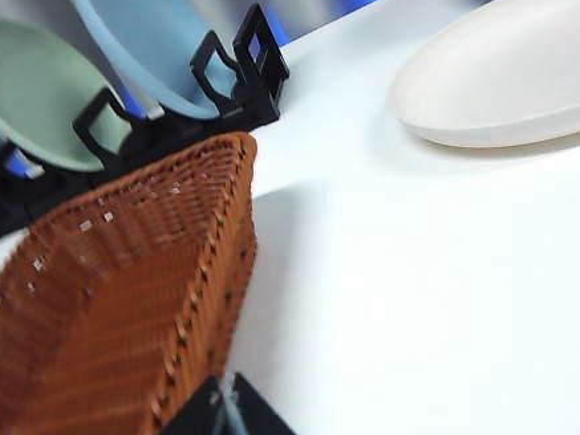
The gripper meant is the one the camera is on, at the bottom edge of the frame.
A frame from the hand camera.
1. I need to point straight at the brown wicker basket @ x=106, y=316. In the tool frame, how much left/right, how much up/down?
The gripper should go 8.2 cm to the left and 10.3 cm down.
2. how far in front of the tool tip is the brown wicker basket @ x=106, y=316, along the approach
About 27.0 cm along the axis.
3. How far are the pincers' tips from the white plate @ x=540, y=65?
roughly 36.6 cm
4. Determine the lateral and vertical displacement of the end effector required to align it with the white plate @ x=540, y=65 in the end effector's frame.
The alignment correction needed for the white plate @ x=540, y=65 in the gripper's own frame is 20.0 cm to the right and 5.8 cm up.
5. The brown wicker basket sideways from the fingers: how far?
Should be 8.2 cm to the left.
